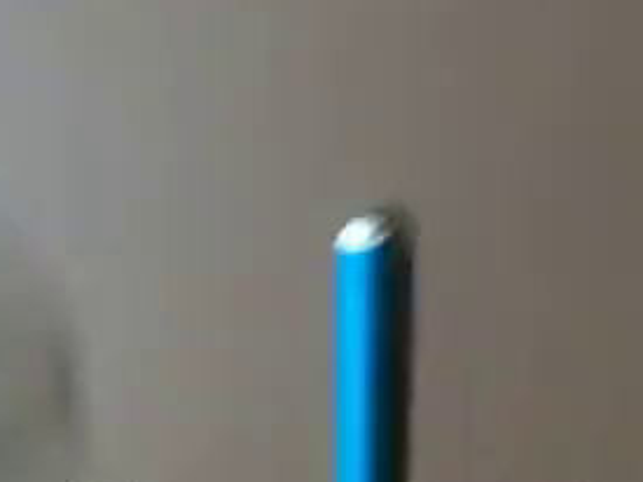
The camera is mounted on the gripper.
Question: distance camera the blue marker near (x=363, y=387)
No need to be exact.
Answer: 0.30 m.

Question: Tell me how far it is between the blue marker near (x=363, y=387) and pixel (x=274, y=195). No need to be exact.
Answer: 0.07 m.

Question: How far away does pixel (x=274, y=195) sit from the point where this was shot? No need to be exact.
Answer: 0.29 m.

Question: Given 0.7 m, is pixel (x=368, y=99) nearer the camera than that?
Answer: Yes.

Question: What depth does the camera see pixel (x=122, y=291) at? No need to be exact.
Answer: 0.31 m.

